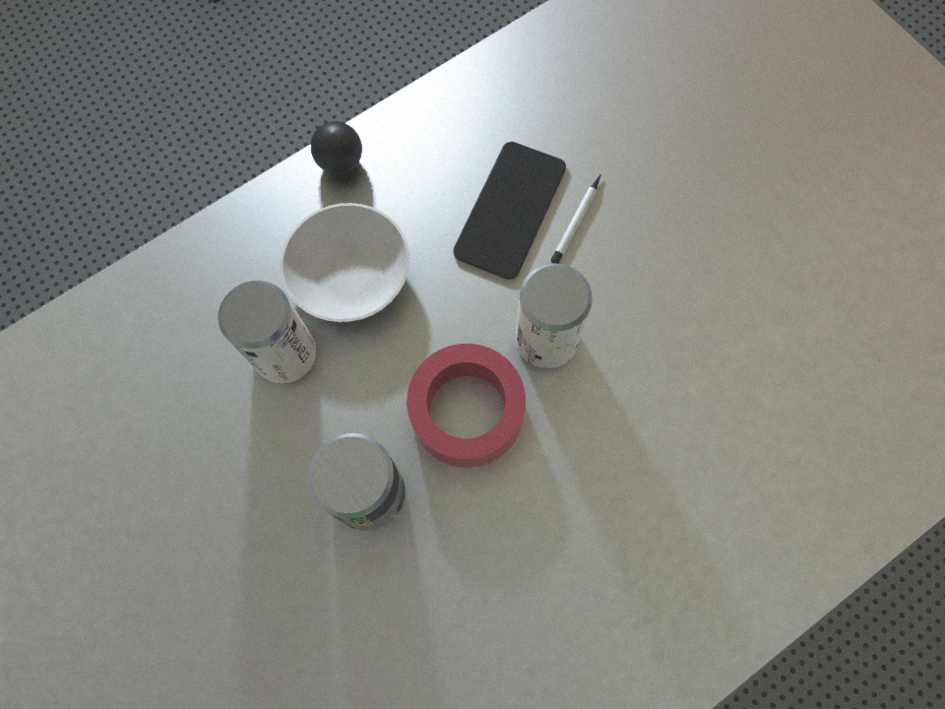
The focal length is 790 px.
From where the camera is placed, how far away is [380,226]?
0.852m

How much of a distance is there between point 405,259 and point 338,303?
87mm

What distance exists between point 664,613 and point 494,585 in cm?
16.2

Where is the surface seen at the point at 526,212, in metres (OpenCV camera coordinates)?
(0.059, -0.156, 0.870)

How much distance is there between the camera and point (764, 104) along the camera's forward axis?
36.09 inches

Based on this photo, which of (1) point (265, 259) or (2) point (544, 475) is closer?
(2) point (544, 475)

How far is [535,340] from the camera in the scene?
74.7 cm

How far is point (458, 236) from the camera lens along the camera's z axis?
0.872 meters

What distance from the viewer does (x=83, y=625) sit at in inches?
29.62

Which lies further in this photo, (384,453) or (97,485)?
(97,485)

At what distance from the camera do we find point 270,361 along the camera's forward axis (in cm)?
75.0

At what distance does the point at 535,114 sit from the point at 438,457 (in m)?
0.416

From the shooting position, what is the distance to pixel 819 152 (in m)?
0.896

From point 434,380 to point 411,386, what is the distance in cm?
2.4

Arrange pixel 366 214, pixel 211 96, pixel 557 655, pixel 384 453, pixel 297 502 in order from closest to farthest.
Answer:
pixel 384 453 < pixel 557 655 < pixel 297 502 < pixel 366 214 < pixel 211 96

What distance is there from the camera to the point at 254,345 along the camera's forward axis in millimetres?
709

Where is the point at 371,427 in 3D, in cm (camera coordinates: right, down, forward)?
(-10.2, 7.4, 80.7)
